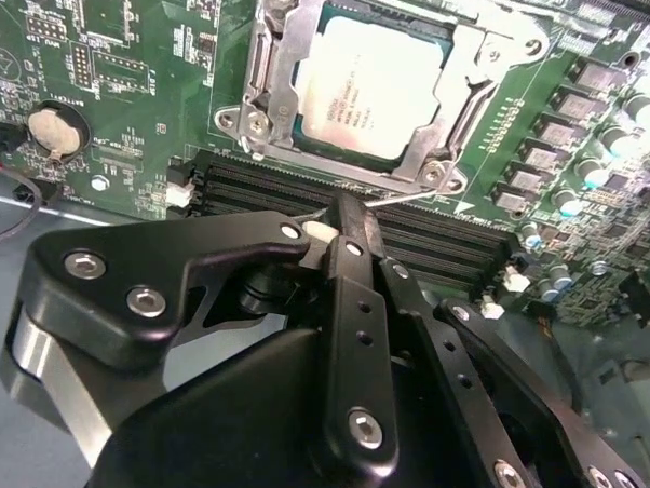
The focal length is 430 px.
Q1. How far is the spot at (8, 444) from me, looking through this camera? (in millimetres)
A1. 128 mm.

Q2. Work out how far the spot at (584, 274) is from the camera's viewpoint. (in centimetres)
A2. 20.5 cm.

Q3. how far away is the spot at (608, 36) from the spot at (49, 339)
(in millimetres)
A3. 172 mm.

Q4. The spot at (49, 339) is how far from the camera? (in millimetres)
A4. 68 mm.

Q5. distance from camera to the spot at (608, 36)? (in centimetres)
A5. 13.6 cm.

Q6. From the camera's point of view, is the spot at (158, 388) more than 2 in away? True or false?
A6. True.

